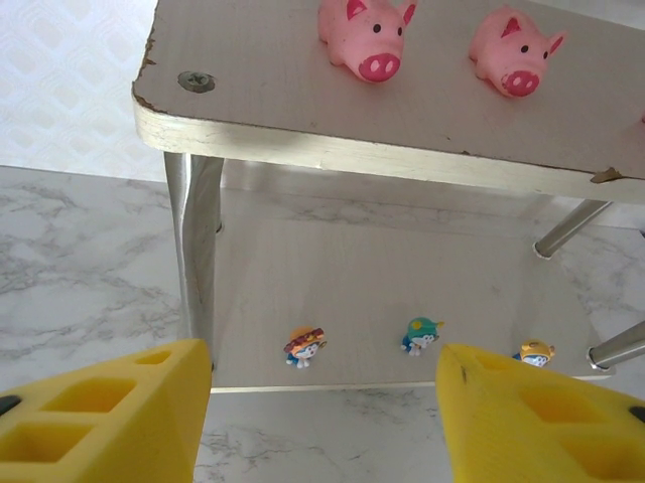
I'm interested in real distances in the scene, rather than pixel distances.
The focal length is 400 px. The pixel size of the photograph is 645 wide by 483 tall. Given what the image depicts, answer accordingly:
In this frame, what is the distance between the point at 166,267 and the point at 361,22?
0.400 meters

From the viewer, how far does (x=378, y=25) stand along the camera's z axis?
0.147m

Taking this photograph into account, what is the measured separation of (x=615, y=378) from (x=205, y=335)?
0.569 metres

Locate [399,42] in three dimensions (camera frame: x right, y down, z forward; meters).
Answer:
(0.031, -0.077, 0.153)

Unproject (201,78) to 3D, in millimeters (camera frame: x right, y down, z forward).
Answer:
(-41, -55, 134)

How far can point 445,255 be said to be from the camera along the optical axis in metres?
0.510

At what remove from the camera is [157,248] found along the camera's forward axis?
19.10 inches

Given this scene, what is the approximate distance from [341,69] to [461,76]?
6.4cm

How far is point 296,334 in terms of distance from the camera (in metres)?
0.350

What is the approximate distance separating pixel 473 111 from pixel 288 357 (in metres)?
0.275

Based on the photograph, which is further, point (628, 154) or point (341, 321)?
point (341, 321)

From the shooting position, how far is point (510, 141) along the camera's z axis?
0.533 ft

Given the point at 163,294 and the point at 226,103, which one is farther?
the point at 163,294

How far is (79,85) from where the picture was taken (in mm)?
422

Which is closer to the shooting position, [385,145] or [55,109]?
[385,145]

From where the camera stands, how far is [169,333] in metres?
0.427

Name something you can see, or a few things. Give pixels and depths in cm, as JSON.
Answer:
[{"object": "leg", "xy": [197, 231], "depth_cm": 18.4}]

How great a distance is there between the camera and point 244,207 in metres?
0.558
